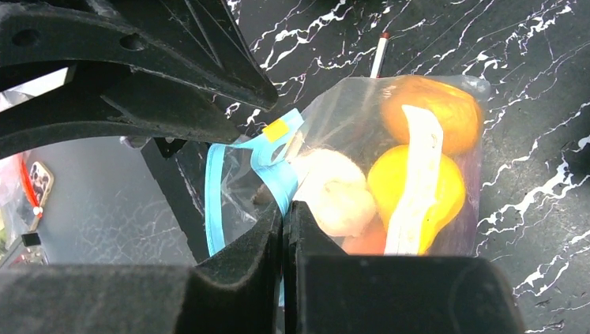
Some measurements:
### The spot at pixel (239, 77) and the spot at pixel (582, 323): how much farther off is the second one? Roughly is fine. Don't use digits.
One hundred thirty-seven millimetres.

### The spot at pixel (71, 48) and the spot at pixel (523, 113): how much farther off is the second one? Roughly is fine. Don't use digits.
Two hundred seventeen millimetres.

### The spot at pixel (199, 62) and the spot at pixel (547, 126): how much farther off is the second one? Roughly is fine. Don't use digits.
One hundred seventy-three millimetres.

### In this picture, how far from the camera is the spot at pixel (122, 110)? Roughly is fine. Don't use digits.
One hundred seventy-six millimetres.

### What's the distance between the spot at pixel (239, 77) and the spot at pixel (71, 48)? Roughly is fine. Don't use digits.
Seventy-two millimetres.

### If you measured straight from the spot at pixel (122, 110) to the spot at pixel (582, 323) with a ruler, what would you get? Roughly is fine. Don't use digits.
Four hundred fifteen millimetres.

